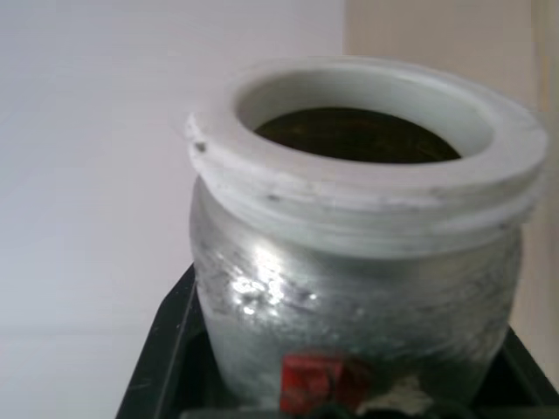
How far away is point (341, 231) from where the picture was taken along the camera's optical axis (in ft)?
0.20

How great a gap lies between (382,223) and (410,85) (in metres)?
0.03

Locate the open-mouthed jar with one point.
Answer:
(358, 253)

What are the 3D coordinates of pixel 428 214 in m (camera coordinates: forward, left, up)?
(0.064, -0.028, -0.001)

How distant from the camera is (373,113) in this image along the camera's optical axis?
69 mm

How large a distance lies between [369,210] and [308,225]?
0.037 feet

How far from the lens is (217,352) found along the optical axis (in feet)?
0.20

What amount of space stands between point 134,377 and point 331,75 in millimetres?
66

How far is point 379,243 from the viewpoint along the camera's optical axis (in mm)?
62

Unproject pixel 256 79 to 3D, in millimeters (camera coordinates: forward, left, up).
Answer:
(64, 4, 25)

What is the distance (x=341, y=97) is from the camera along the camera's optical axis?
2.74 inches

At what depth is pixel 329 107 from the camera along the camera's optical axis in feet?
0.23

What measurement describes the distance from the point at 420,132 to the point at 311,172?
2.4 cm

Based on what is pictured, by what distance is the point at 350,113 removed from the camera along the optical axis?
7.1 cm

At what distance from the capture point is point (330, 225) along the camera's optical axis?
0.06m
